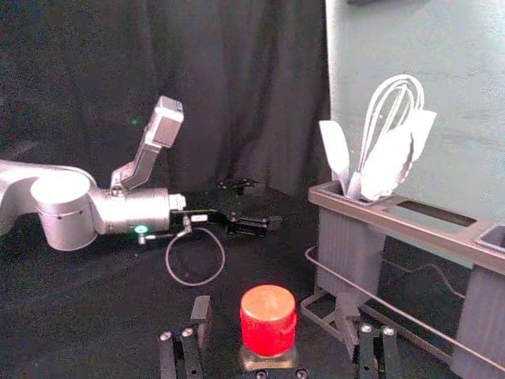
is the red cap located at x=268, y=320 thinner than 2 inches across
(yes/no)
yes
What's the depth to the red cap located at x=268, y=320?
Maybe 15.5 centimetres.
